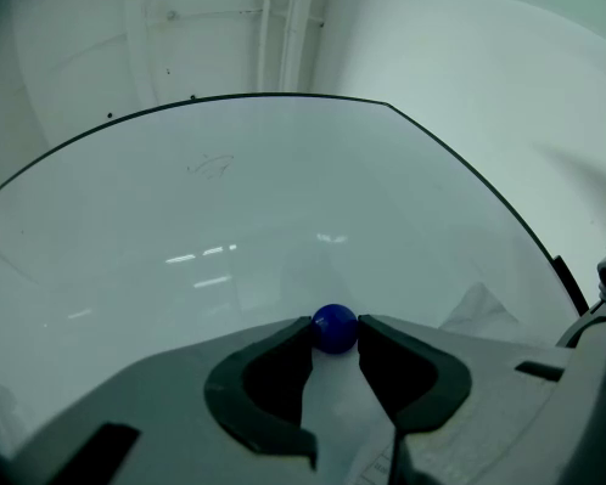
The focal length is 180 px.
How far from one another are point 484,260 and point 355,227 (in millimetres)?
157

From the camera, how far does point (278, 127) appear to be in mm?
258

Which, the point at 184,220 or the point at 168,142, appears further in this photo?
the point at 168,142

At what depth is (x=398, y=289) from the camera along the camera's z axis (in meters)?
0.13

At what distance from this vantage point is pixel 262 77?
1493 mm

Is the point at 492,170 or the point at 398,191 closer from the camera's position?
the point at 398,191

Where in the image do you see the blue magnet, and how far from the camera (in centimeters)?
[334, 327], 10.5 centimeters

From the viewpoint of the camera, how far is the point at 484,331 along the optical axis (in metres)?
0.10

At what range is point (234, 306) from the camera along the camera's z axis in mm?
117

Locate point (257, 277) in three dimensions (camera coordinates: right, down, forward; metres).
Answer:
(-0.032, 0.025, 0.129)

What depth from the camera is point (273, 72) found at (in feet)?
4.89

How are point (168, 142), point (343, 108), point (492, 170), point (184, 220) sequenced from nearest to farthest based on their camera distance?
point (184, 220) < point (168, 142) < point (343, 108) < point (492, 170)

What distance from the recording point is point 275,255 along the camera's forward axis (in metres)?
0.14

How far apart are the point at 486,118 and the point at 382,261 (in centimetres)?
90.1

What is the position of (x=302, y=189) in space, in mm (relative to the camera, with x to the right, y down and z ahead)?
(-1, -54, 182)

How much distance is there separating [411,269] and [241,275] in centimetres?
13.4

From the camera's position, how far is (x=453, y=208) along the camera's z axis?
0.19 meters

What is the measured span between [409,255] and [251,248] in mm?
133
